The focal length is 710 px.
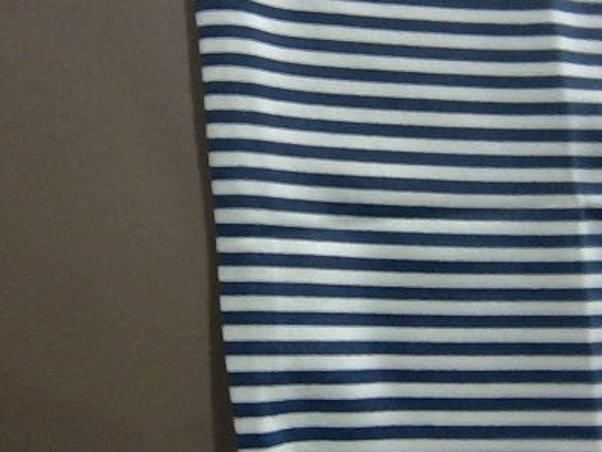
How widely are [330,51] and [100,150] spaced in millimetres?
58

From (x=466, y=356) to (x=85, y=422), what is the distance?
88mm

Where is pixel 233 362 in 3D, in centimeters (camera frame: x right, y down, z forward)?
(-1.5, 3.0, 16.0)

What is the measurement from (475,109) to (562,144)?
0.023 meters

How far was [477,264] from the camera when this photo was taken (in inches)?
6.80

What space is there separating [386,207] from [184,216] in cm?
4.7

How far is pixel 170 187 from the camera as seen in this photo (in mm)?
159

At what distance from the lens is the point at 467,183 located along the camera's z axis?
0.173 metres

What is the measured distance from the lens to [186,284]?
0.522 feet

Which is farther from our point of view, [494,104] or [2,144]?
[494,104]

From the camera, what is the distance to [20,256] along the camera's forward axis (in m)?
0.152

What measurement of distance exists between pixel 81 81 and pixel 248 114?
0.126 feet

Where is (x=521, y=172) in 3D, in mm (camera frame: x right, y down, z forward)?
(52, -13, 176)

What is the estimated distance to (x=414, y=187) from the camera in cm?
17.0

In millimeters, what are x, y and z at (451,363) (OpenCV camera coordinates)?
(34, 32, 171)

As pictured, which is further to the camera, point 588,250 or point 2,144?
point 588,250

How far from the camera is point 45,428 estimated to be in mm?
152

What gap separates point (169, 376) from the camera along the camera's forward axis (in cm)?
15.8

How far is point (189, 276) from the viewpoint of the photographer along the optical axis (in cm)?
15.9

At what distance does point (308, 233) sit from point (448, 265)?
0.034 metres

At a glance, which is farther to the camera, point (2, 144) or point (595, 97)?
point (595, 97)
